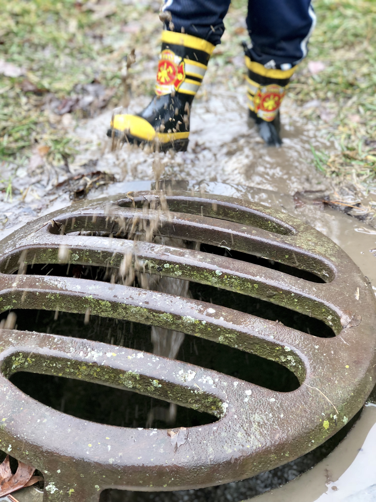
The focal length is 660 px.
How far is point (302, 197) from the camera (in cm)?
117.2
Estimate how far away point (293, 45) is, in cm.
123.2
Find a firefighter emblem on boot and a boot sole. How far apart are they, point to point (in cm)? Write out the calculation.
Firefighter emblem on boot: pixel (169, 73), depth ≈ 115.1 cm
Boot sole: pixel (155, 146), depth ≈ 118.4 cm
Gap in the image plane ≈ 12.5 cm
Depth gap = 118.4 − 115.1 = 3.3 cm
Total distance = √(gap in the image plane² + depth gap²) = √(12.5² + 3.3²) = 12.9 cm
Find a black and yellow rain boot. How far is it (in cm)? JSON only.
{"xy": [168, 96], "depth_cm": 116.3}
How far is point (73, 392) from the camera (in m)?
1.170
